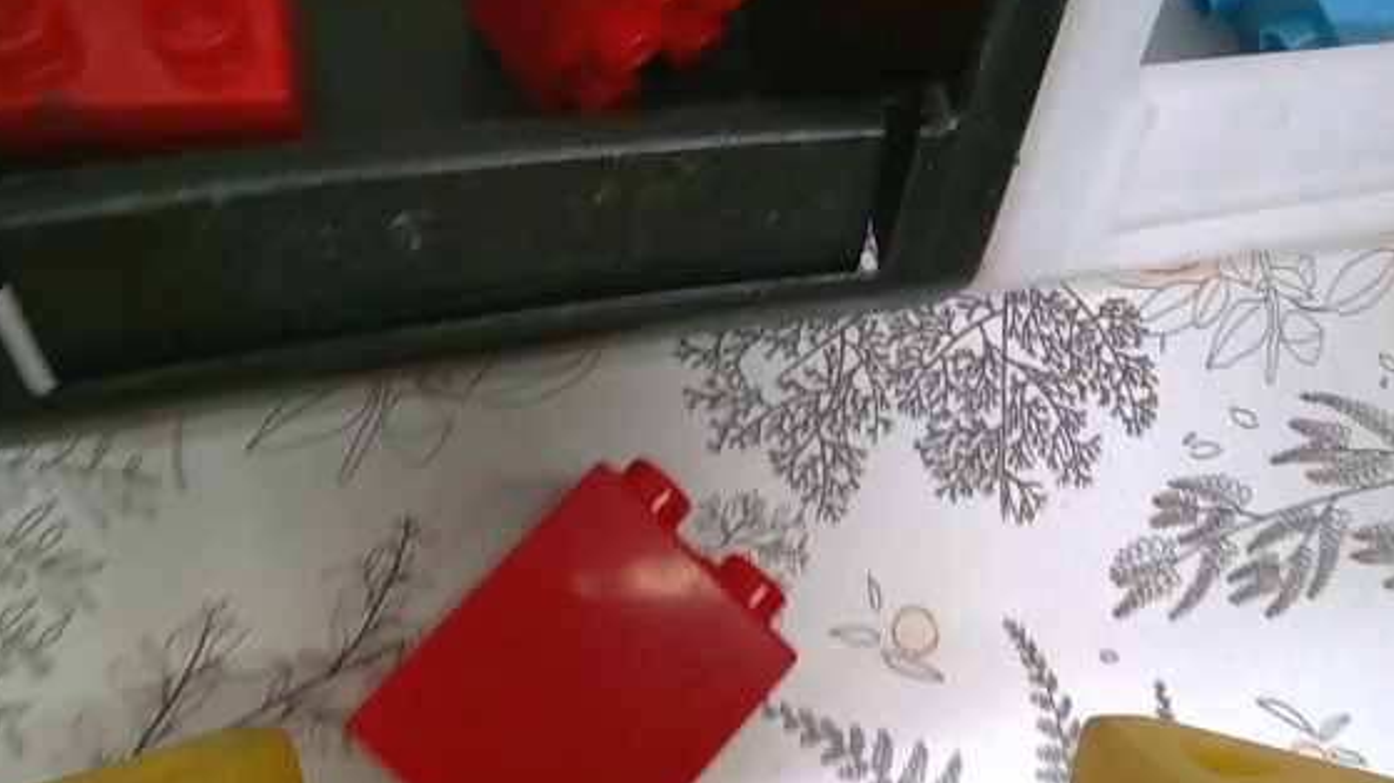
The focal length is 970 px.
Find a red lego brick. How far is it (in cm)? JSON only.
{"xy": [574, 689], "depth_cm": 10.2}
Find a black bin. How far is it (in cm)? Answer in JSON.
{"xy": [462, 260], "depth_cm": 10.0}
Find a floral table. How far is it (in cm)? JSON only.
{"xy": [1263, 509], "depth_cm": 16.3}
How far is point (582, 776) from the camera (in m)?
0.101
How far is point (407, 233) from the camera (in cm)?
9.6
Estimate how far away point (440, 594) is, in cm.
13.1
